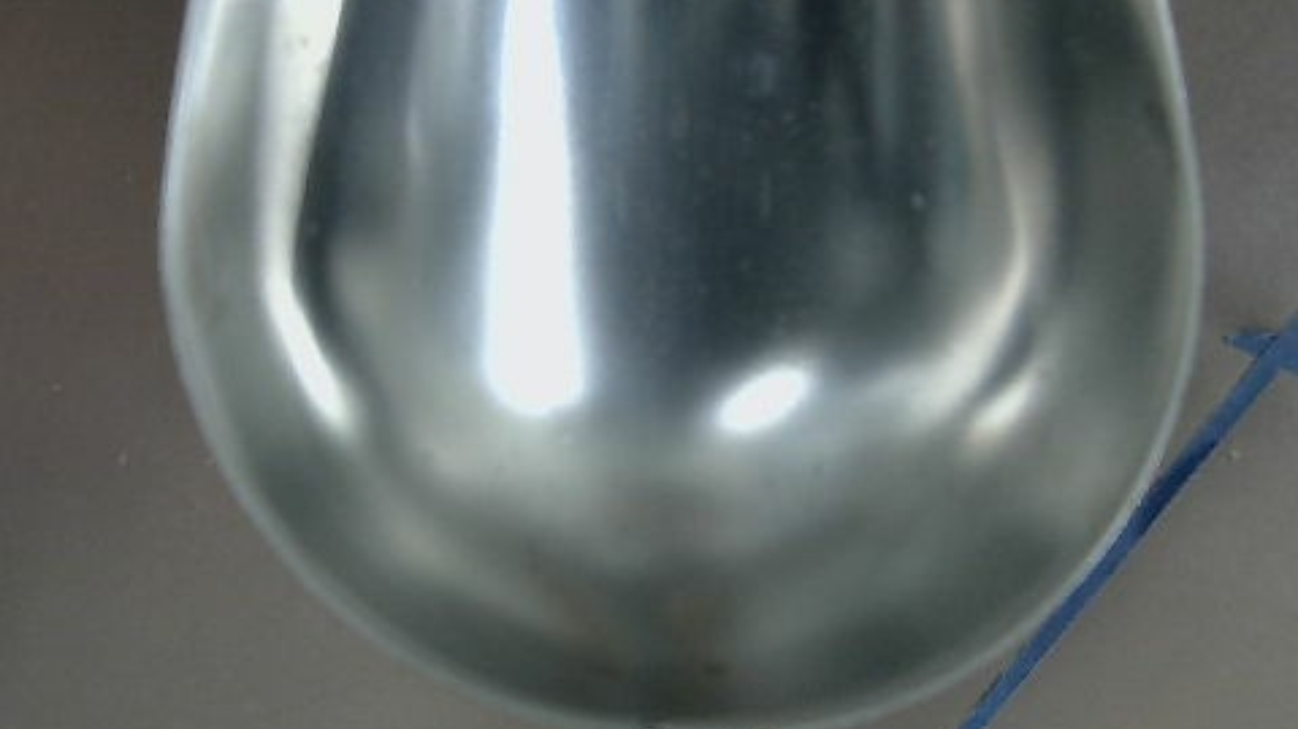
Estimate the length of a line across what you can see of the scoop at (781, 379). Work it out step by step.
Real size ≈ 12.3 cm
Edges: (188, 379), (1180, 379)
Apparent size = 1180 − 188 = 992 px
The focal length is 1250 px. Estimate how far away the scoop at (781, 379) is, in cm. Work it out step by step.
Depth = focal length × real size ÷ apparent size = 1250 × 12.3 ÷ 992 = 15.5 cm
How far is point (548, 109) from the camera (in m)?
0.148
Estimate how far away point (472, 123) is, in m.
0.147
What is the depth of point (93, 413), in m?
0.334
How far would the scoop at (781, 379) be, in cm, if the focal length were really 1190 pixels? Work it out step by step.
Depth = focal length × real size ÷ apparent size = 1190 × 12.3 ÷ 992 = 14.8 cm
